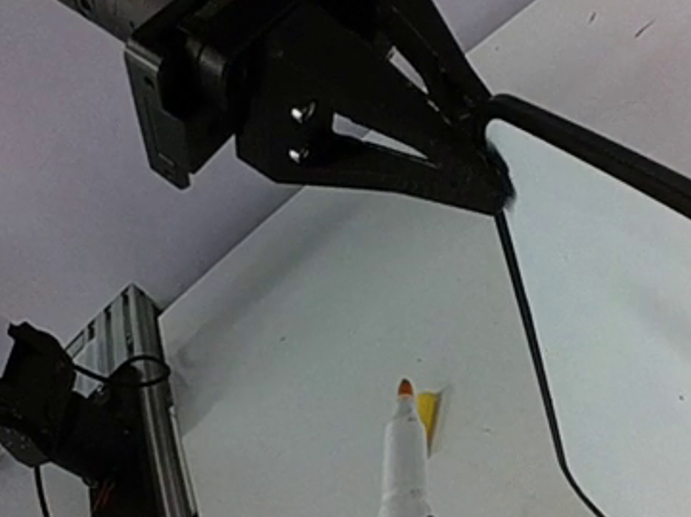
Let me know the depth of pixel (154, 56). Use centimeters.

I'd estimate 16 cm.

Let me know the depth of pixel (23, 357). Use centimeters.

I'd estimate 45 cm.

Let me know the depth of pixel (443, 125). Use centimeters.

I'd estimate 17 cm.

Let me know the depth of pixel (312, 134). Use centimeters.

I'd estimate 20 cm.

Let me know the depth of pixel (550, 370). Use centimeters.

I'd estimate 23 cm.

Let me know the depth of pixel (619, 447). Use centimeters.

I'd estimate 21 cm.

